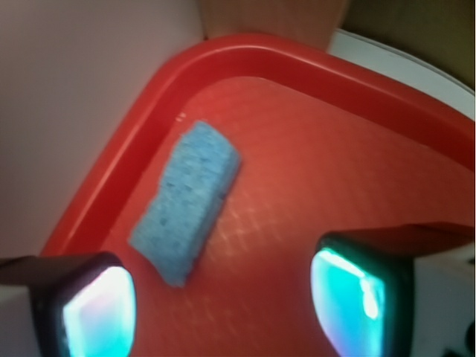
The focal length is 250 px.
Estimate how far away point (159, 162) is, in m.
0.131
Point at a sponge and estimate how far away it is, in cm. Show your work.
Pixel: (172, 230)
Opposite edges: (155, 266), (219, 133)
Apparent span = √((219 − 155)² + (266 − 133)²) = 148 px
Actual span ≈ 6.3 cm
Depth = focal length × actual span / apparent span = 250 × 6.3 / 148 = 10.6 cm
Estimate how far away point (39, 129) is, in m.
0.092
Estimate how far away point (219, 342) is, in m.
0.106
